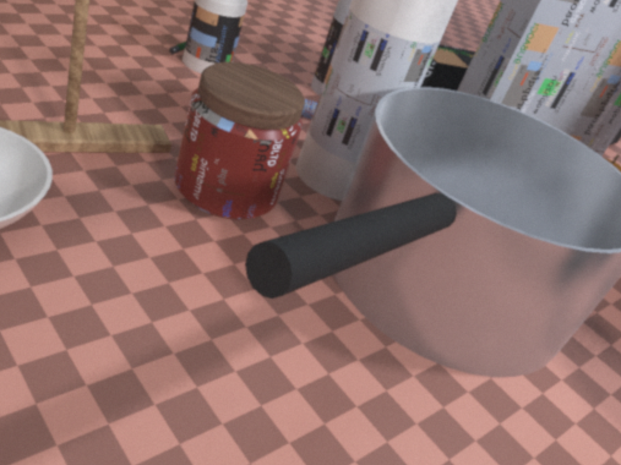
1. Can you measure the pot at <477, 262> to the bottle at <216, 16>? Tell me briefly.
Looks like 15.8 inches.
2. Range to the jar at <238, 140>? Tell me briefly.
Around 17.2 inches.
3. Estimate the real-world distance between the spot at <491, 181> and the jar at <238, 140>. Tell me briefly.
approx 9.5 inches
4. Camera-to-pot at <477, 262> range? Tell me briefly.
Maybe 14.9 inches.
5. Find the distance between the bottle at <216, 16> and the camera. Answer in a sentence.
The depth is 25.1 inches.
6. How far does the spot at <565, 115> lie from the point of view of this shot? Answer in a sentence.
It's about 26.9 inches away.
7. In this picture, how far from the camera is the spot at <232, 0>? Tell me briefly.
Approximately 24.9 inches.
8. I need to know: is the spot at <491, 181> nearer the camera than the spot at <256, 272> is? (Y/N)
N
